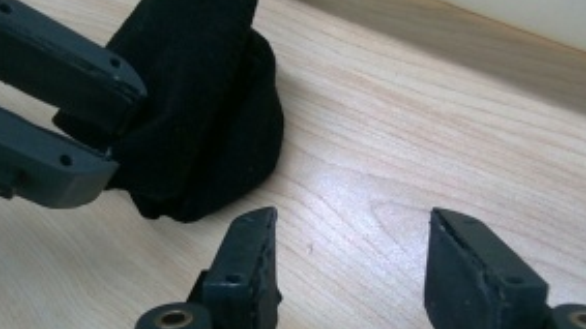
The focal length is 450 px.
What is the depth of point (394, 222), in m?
0.155
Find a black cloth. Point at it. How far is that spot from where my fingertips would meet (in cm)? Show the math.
Where the fingertips would meet: at (349, 241), depth: about 11.2 cm
Black cloth: at (197, 147), depth: about 16.2 cm
Forward = object depth - fingertip depth = 16.2 - 11.2 = 5.0 cm
Right of the fingertips: about -5.1 cm
Down from the fingertips: about -3.1 cm
Straight-line distance = sqrt(forward^2 + right^2 + down^2) = sqrt(5.0^2 + (-5.1)^2 + (-3.1)^2) = 7.8 cm
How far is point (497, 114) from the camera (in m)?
0.160
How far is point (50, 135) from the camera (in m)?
0.112
